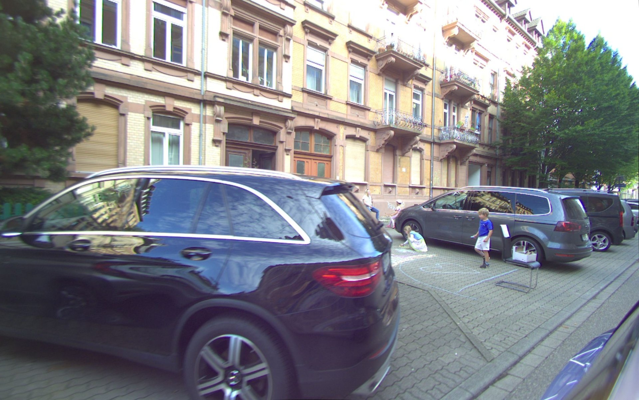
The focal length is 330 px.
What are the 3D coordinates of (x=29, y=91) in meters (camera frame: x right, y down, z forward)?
(-5.04, -1.77, 5.83)

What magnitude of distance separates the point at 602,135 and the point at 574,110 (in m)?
3.01

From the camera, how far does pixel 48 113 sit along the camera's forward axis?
6535mm

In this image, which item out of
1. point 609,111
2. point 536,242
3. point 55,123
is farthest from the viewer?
point 609,111

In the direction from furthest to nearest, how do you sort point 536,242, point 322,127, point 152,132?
point 322,127 → point 152,132 → point 536,242

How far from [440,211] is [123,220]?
7.95 meters

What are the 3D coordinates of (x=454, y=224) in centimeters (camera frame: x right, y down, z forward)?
(357, 71, 848)

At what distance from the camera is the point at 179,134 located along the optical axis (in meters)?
11.3

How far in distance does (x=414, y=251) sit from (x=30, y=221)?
731cm

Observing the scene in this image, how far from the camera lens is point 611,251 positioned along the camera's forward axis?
32.1 feet

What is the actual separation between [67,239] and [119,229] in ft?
1.88

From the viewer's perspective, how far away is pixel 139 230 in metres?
2.46

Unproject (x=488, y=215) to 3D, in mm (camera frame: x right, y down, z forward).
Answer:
(3645, 400, 6954)

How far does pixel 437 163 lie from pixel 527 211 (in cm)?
1456

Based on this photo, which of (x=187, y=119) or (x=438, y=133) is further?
(x=438, y=133)

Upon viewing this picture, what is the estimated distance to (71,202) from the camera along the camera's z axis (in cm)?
277

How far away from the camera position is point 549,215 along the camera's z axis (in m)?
6.96

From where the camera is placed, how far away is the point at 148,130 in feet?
34.4

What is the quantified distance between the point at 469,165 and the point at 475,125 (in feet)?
11.3

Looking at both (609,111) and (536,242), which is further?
(609,111)

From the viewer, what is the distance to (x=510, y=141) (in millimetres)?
24831

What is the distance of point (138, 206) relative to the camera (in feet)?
7.99

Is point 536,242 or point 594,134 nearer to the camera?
point 536,242
